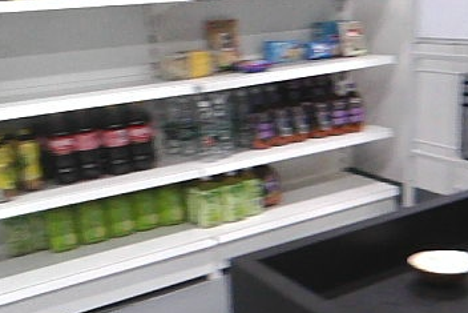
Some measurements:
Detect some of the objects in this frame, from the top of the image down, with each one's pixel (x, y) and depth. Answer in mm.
- dark soda bottle: [140, 128]; 2370 mm
- dark soda bottle: [115, 135]; 2322 mm
- dark soda bottle: [87, 136]; 2273 mm
- dark soda bottle: [63, 163]; 2256 mm
- green package: [170, 200]; 2580 mm
- green package: [118, 211]; 2476 mm
- green package: [145, 212]; 2543 mm
- green package: [60, 225]; 2376 mm
- green package: [92, 227]; 2441 mm

